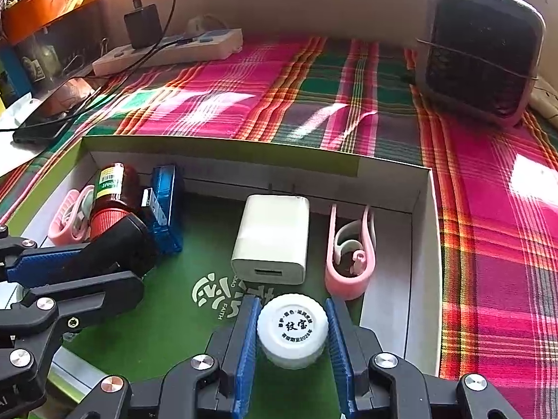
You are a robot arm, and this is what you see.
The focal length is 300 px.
Can you tell me whether the white charger or the shallow green-and-white box is closer to the camera? Format: JSON
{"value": "white charger"}
Can you tell me whether the red-capped jar at (113, 195) or the power strip is closer to the camera? Format: JSON
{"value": "red-capped jar"}
Can you tell me whether the phone or the grey fan heater is closer to the camera? Format: JSON
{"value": "grey fan heater"}
Can you tell me whether the blue USB gadget or the small white round jar at (291, 331) is closer to the camera? Format: JSON
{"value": "small white round jar"}
Teleop here, how wide is the white charger so I can set the jaws? Answer in m. Format: JSON
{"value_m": 0.032}
